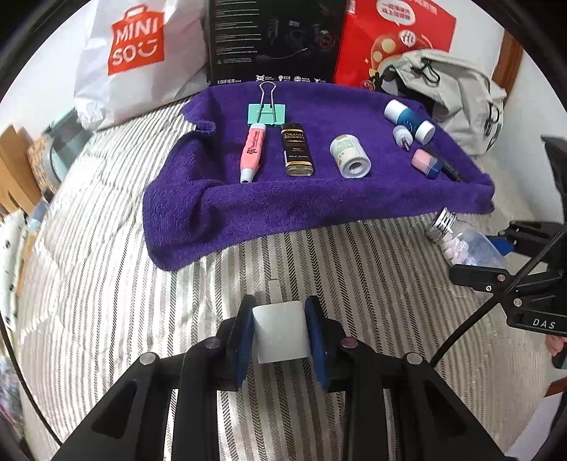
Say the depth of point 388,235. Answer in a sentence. Point 388,235 appears at a camera distance of 15.8 cm.
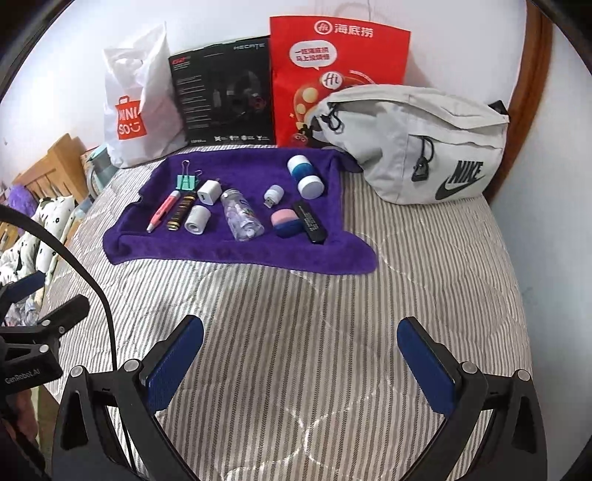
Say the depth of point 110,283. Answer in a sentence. Point 110,283 appears at a camera distance of 25.9 cm.
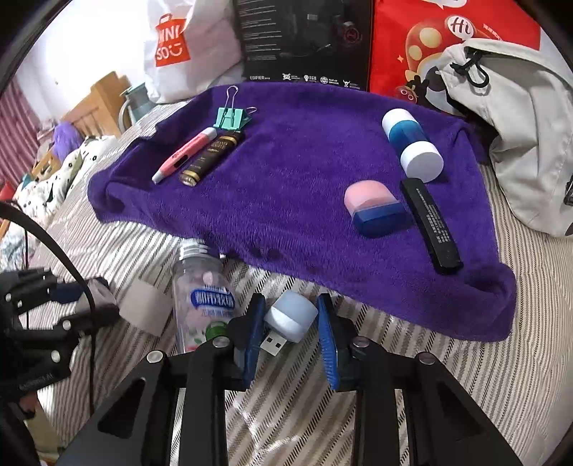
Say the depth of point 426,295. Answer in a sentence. Point 426,295 appears at a camera distance of 9.0 cm.
